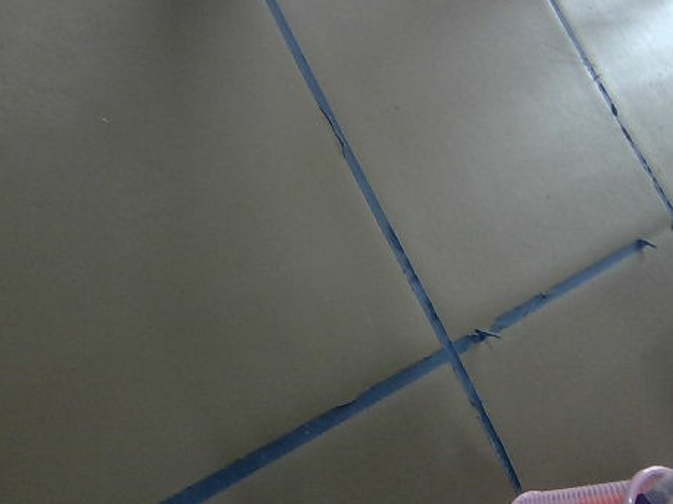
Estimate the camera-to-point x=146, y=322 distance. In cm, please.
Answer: 36.6 cm
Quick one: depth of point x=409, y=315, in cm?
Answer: 47.4 cm
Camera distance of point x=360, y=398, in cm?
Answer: 42.5 cm
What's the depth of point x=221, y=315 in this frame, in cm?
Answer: 39.3 cm
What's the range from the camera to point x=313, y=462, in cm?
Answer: 39.0 cm
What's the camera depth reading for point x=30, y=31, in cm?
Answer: 39.1 cm
